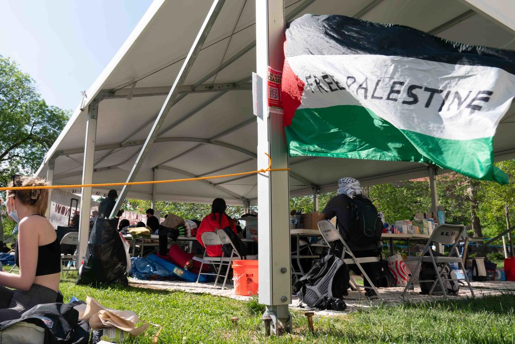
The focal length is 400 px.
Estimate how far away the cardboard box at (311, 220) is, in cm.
689.8
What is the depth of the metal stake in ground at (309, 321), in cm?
257.4
